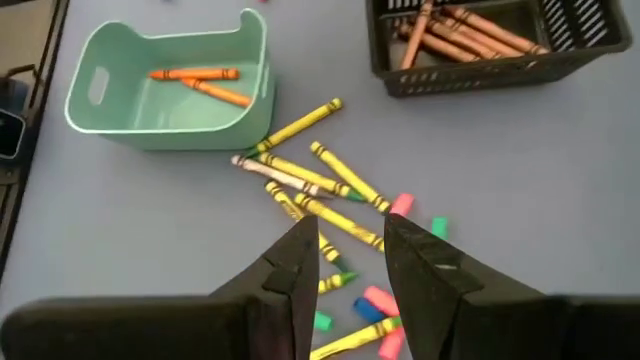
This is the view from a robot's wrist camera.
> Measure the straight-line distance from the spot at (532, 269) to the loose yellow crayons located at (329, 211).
141 millimeters
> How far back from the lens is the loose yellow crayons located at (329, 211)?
241 millimeters
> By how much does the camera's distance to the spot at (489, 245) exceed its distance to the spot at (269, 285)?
160 millimeters
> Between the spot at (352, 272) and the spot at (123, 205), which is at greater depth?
the spot at (123, 205)
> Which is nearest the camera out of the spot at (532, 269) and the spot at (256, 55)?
the spot at (532, 269)
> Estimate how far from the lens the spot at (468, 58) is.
258 millimeters
